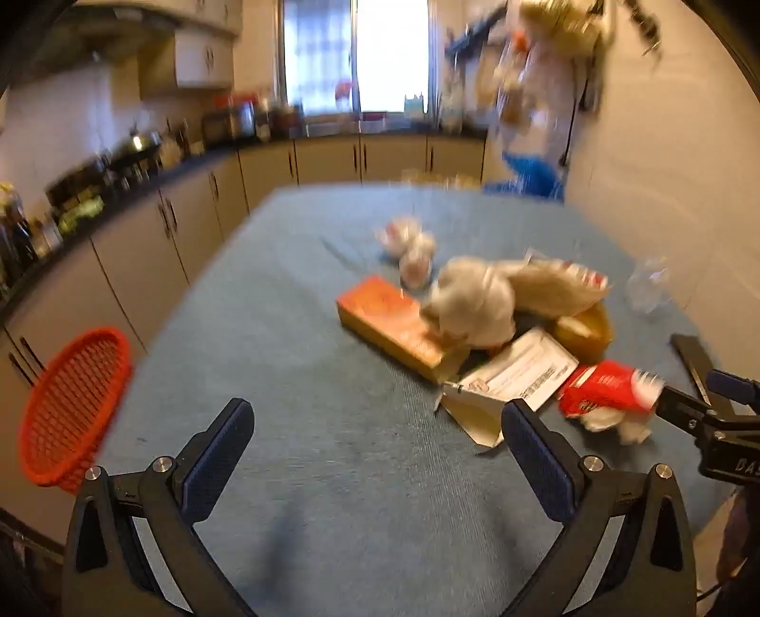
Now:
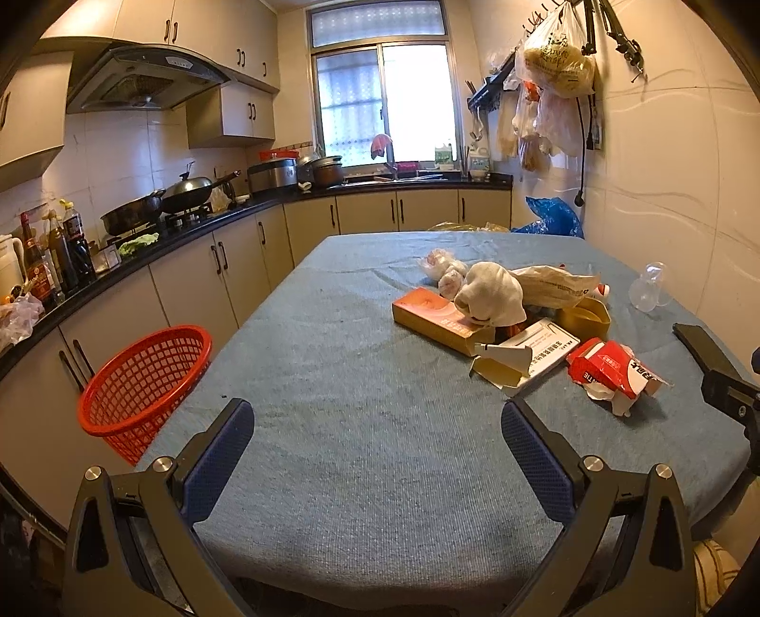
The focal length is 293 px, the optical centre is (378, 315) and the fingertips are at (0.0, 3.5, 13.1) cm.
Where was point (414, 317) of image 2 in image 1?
[366, 326]
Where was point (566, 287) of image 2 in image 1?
[567, 296]
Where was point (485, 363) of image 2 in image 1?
[456, 406]
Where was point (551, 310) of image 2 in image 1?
[545, 318]
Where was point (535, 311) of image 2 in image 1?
[525, 317]
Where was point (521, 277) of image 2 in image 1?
[512, 279]
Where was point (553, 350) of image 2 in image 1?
[544, 382]
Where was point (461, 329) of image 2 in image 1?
[427, 350]
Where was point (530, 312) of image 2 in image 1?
[519, 323]
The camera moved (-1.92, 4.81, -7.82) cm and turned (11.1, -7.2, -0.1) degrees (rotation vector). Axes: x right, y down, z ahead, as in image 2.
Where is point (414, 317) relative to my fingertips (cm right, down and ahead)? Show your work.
Same point in image 1: (366, 326)
Lens distortion: small
With the camera's turn undone = (366, 326) rotated by (-11.1, 7.2, 0.1) degrees = (403, 384)
Parallax in y = 384 - 317 = 67 px
Pixels from centre = 384 - 315 = 69 px
Depth = (focal length * move down - pixels from centre * move ahead) / parallax = (293 * 4.81 - 69 * (-7.82)) / 67 = (1409.33 - (-539.58)) / 67 = 1948.91 / 67 = 29.1 cm
Right of the camera = (x - centre x) * depth / focal length = (414 - 378) * 29.1 / 293 = 3.6 cm
Down from the camera = (y - centre y) * depth / focal length = (317 - 315) * 29.1 / 293 = 0.2 cm
From the fingertips = (right, down, depth) - fingertips = (3.6, 0.2, 29.1) - (0.0, 3.5, 13.1) = (3.6, -3.3, 16.0) cm
Is that point where the fingertips would close? no
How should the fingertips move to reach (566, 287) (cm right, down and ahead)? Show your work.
Same point in image 1: (567, 296)
Lens distortion: large, but it has little effect on this depth
With the camera's turn undone = (567, 296) rotated by (-11.1, 7.2, 0.1) degrees = (626, 354)
Parallax in y = 354 - 287 = 67 px
Pixels from centre = 354 - 315 = 39 px
Depth = (focal length * move down - pixels from centre * move ahead) / parallax = (293 * 4.81 - 39 * (-7.82)) / 67 = (1409.33 - (-304.98)) / 67 = 1714.31 / 67 = 25.6 cm
Right of the camera ≈ 19.5 cm
Down from the camera ≈ -2.9 cm
From the fingertips = (right, down, depth) - fingertips = (19.5, -2.9, 25.6) - (0.0, 3.5, 13.1) = (19.5, -6.4, 12.5) cm
Is that point where the fingertips would close? no
